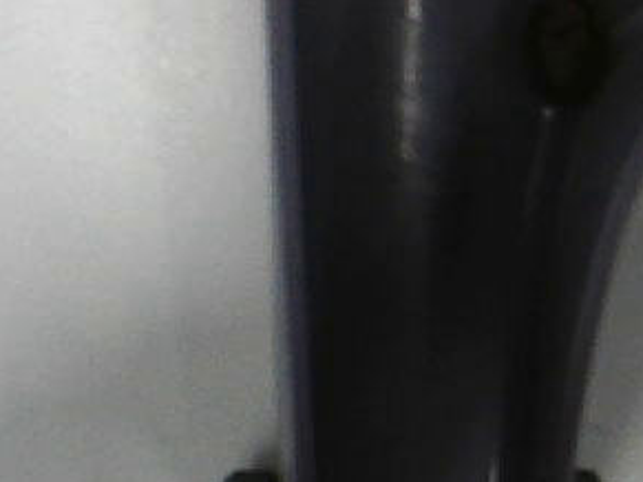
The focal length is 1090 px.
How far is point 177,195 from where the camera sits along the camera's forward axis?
0.360 ft

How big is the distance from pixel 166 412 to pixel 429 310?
0.100 ft

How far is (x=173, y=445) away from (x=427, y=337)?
0.101ft

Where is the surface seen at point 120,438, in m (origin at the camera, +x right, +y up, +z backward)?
(-0.022, -0.021, -0.119)

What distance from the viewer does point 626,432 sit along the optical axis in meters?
0.119

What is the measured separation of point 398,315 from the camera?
111mm

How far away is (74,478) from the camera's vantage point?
12.1cm

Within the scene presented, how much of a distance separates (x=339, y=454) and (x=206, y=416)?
0.015 metres

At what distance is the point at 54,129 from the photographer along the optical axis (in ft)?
0.352

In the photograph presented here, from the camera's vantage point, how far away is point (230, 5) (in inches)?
4.07

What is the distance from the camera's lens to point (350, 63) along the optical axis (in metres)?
0.105

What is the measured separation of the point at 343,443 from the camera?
11.3 centimetres

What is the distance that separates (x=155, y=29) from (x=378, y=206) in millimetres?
27

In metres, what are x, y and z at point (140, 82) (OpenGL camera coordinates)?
(-0.017, 0.015, -0.106)

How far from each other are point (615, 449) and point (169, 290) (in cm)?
5.2

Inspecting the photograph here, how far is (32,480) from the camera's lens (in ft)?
0.396

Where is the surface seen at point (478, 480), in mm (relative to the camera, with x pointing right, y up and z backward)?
(17, -25, -114)

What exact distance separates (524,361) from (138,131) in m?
0.046
